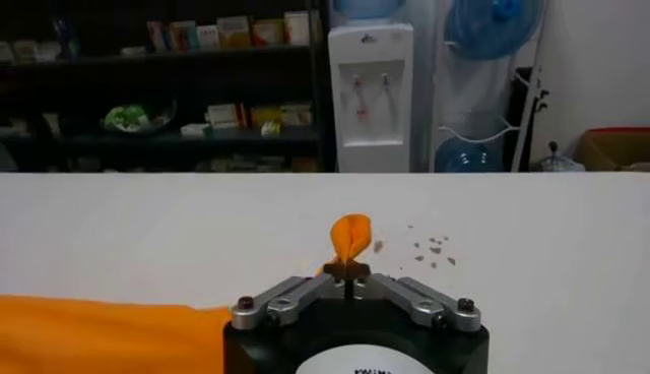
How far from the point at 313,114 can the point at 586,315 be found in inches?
57.93

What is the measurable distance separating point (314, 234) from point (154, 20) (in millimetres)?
1726

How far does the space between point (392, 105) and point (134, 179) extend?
100.0 cm

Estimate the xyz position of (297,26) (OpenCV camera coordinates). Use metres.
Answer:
(-0.122, -0.620, 1.273)

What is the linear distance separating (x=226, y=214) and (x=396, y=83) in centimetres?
100.6

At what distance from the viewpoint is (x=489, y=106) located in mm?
1585

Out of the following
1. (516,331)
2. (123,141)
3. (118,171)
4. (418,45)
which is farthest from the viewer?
(118,171)

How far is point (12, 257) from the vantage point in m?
0.372

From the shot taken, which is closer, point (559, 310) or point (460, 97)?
point (559, 310)

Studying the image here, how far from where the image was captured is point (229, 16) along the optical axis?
1.543m

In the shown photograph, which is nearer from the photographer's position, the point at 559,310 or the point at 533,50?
the point at 559,310

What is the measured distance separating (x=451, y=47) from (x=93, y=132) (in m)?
1.792

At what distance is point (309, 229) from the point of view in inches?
14.40

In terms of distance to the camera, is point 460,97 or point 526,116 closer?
point 526,116

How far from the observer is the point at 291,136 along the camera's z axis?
1505 millimetres

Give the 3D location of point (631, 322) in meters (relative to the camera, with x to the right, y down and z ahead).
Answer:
(0.217, 0.096, 0.238)

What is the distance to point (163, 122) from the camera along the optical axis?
1686 millimetres

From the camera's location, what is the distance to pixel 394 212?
0.377 metres

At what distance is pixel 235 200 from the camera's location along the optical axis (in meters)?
0.431

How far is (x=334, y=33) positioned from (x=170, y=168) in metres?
1.227

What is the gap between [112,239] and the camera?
1.256ft

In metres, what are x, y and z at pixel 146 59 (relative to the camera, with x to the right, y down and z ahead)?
(-0.795, -0.562, 1.440)

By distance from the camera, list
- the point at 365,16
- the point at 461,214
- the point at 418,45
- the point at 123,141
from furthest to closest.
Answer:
the point at 123,141 > the point at 418,45 > the point at 365,16 > the point at 461,214
